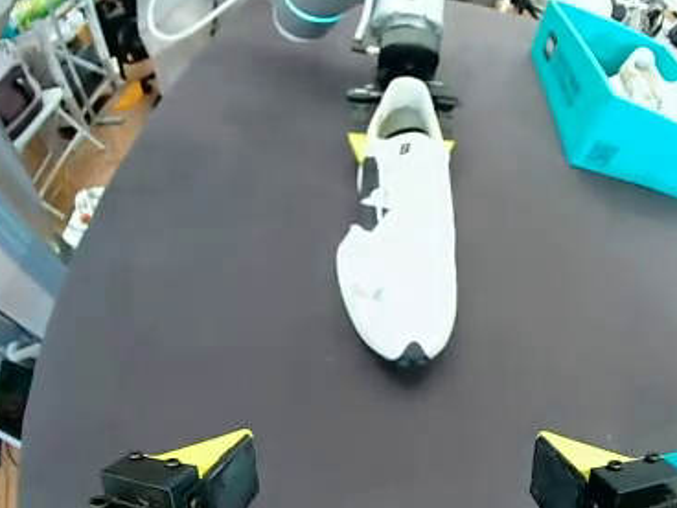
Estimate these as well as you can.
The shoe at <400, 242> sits 0.322 m from the camera.
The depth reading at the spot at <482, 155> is 0.483 m.
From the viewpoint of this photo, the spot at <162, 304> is 0.378 m away.
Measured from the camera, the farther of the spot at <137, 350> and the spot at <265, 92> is the spot at <265, 92>.
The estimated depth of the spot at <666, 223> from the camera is 0.431 m.
